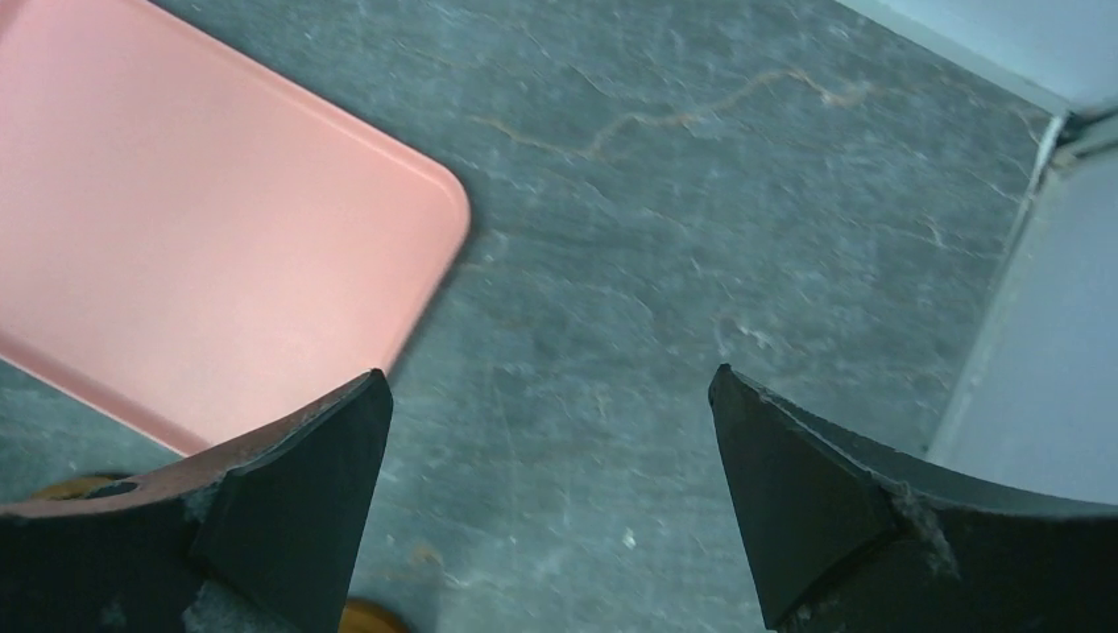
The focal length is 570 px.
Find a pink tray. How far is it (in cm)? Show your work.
Location: (235, 234)
Edge pixels: (77, 397), (262, 66)
Span in pixels = √((262 - 77)² + (397 - 66)²) = 379 px
True span ≈ 22.6 cm
Distance = focal length · true span / span in pixels = 570 · 22.6 / 379 = 34.0 cm
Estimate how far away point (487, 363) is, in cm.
34.9
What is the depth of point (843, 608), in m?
0.083
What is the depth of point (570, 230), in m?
0.356
